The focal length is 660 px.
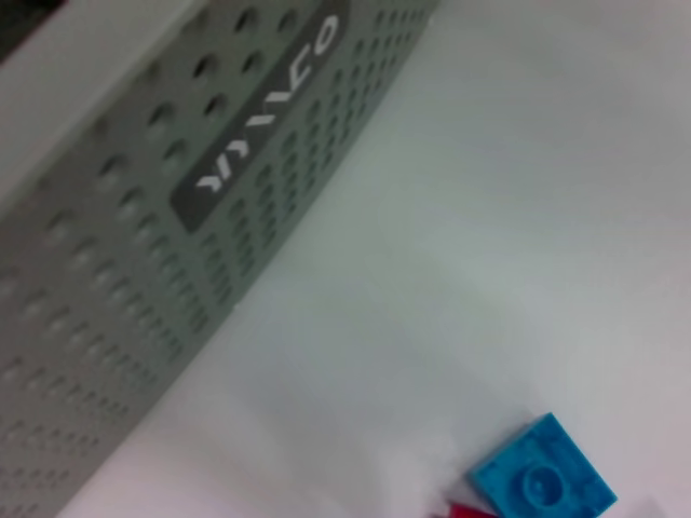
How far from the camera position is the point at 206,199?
12.7 centimetres

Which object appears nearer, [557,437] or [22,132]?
[22,132]

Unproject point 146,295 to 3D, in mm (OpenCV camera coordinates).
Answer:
(-38, 6, 130)

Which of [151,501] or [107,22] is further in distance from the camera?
[151,501]

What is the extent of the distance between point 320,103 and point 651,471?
0.516ft

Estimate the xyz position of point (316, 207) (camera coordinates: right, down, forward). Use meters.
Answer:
(-0.008, -0.019, 0.229)

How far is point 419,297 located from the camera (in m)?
0.22

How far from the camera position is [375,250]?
226mm

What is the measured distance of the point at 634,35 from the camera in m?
0.26

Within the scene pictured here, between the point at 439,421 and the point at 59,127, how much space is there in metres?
0.17

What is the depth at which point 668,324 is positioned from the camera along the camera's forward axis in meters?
0.23

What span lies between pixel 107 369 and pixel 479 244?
13.7 cm

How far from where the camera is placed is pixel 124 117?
3.35 inches

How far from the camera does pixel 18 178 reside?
62mm

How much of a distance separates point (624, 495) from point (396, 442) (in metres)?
0.07

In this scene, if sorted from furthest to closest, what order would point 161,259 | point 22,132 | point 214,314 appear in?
point 214,314, point 161,259, point 22,132

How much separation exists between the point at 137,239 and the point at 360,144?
13.9 centimetres

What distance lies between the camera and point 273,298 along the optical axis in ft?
0.72

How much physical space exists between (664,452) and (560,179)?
3.86 inches

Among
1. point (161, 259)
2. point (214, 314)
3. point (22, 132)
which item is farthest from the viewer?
point (214, 314)

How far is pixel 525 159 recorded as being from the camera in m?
0.24

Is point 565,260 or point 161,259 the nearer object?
point 161,259

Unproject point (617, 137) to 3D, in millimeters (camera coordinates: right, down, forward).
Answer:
(103, -47, 247)
